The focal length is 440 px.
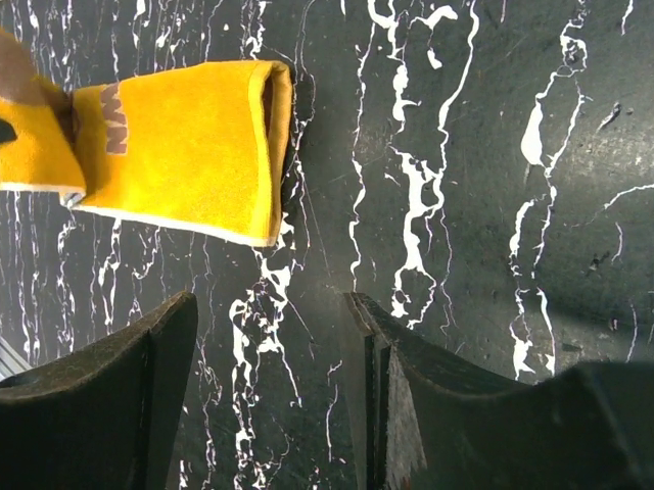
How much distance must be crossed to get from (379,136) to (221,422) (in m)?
0.258

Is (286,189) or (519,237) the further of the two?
(286,189)

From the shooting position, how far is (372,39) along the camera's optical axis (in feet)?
0.815

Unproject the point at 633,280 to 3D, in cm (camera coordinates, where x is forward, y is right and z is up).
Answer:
(18.8, 12.4, -1.4)

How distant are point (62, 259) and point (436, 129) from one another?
0.481 meters

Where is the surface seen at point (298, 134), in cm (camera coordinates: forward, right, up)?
(28.4, -1.8, 7.1)

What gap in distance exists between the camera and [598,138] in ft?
0.627

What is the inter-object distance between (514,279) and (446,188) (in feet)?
0.181

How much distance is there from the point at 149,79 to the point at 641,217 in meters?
0.342

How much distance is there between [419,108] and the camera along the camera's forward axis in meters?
0.236

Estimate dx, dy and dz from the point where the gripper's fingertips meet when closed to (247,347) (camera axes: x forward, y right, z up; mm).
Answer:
(181, -40, -59)

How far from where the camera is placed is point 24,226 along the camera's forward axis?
585mm

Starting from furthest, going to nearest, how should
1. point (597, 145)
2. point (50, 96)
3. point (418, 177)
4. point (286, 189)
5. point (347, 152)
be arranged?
point (50, 96) > point (286, 189) > point (347, 152) > point (418, 177) > point (597, 145)

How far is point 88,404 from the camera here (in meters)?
0.062

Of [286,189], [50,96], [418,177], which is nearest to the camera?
[418,177]

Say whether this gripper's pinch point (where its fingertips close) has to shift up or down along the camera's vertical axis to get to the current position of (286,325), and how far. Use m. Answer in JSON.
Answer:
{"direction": "down", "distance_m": 0.036}

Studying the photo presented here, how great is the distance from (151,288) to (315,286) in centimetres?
19.4

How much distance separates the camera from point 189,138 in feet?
1.074

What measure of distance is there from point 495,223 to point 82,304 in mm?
464

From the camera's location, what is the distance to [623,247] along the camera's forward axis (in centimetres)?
18.9

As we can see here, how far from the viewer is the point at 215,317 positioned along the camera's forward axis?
0.348 m

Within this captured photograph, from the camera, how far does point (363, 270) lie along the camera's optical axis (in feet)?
0.865

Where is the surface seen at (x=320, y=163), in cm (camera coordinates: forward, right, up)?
(27.6, -0.5, 5.0)

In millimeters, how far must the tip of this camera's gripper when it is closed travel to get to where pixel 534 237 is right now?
131

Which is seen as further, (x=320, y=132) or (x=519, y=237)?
(x=320, y=132)

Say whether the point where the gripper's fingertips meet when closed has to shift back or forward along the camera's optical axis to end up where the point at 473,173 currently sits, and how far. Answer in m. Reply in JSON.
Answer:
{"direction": "forward", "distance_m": 0.074}

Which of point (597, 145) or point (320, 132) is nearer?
point (597, 145)
